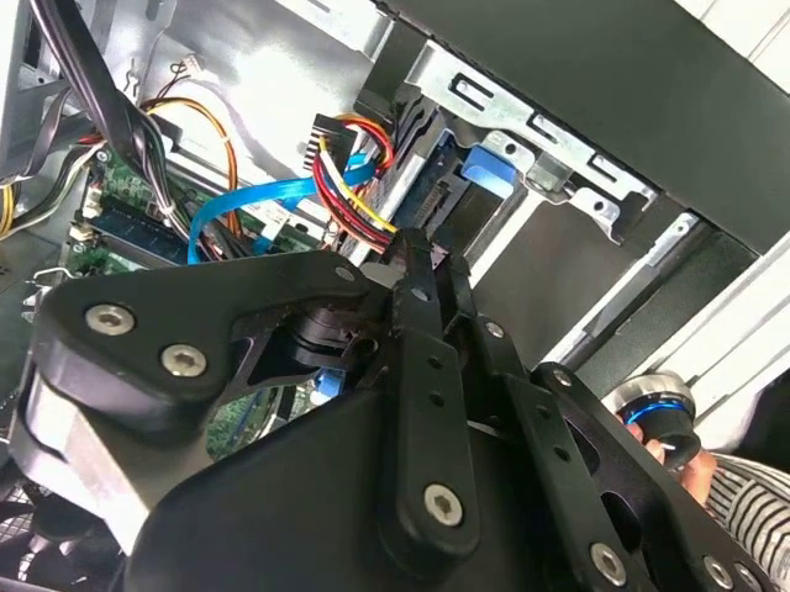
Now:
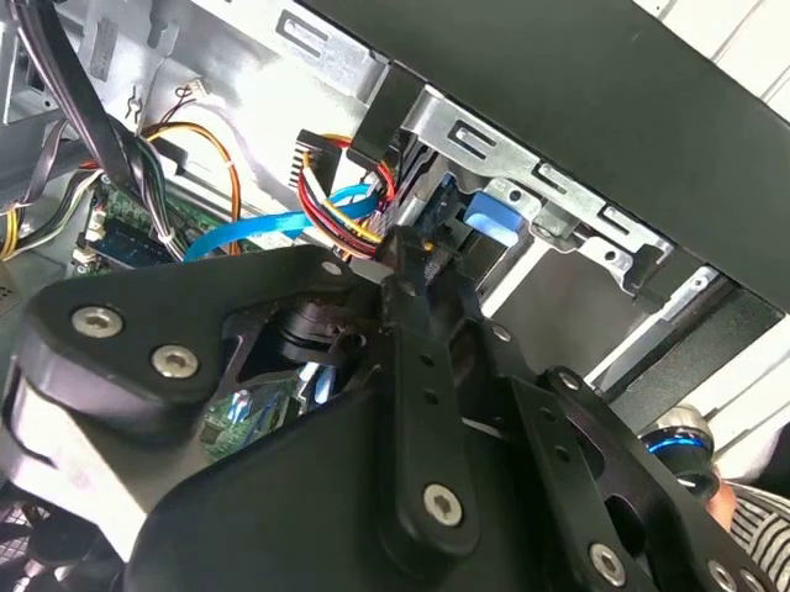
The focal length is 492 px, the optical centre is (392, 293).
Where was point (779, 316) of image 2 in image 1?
[754, 257]
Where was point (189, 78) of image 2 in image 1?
[183, 54]
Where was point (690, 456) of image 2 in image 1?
[672, 419]
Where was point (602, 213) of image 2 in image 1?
[592, 162]
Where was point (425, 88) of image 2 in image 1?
[427, 43]
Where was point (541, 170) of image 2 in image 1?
[535, 121]
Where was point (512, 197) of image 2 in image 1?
[508, 150]
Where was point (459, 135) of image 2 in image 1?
[459, 87]
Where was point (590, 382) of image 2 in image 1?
[581, 329]
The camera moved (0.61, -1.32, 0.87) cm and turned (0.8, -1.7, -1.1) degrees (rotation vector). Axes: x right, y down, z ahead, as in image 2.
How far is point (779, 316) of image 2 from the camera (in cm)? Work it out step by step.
Same point in image 1: (754, 257)
Lens distortion: small
With the camera's turn undone = (754, 257) rotated by (-0.8, 1.7, 1.1) degrees = (777, 270)
Shift in y = 270 - 316 = -46 px
Pixels from centre = 270 - 293 = -23 px
Depth = (focal length * move down - pixels from centre * move ahead) / shift = (492 * (-1.32) - (-23) * 0.87) / (-46) = (-649.44 - (-20.01)) / (-46) = -629.43 / (-46) = 13.7 cm
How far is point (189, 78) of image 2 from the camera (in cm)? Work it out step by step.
Same point in image 1: (183, 54)
Lens distortion: small
With the camera's turn undone = (183, 54) rotated by (-0.8, 1.7, 1.1) degrees = (206, 61)
Shift in x = 206 - 189 = 17 px
Pixels from centre = 206 - 392 = -186 px
Depth = (focal length * move right - pixels from centre * move ahead) / shift = (492 * 0.61 - (-186) * 0.87) / 17 = (300.12 - (-161.82)) / 17 = 461.94 / 17 = 27.2 cm
